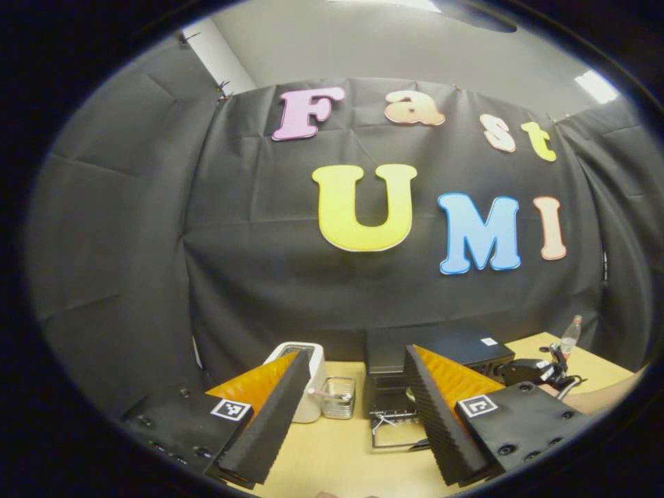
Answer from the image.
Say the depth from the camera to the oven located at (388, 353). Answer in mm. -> approximately 445 mm
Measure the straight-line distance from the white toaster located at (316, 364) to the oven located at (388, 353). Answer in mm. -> approximately 172 mm
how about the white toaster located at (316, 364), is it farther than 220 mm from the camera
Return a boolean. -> true
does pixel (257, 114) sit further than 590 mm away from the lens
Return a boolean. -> true
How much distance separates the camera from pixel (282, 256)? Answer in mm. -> approximately 714 mm
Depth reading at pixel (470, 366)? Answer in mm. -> approximately 333 mm
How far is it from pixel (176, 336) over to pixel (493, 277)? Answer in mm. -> approximately 1160 mm
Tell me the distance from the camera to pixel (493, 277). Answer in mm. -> approximately 648 mm
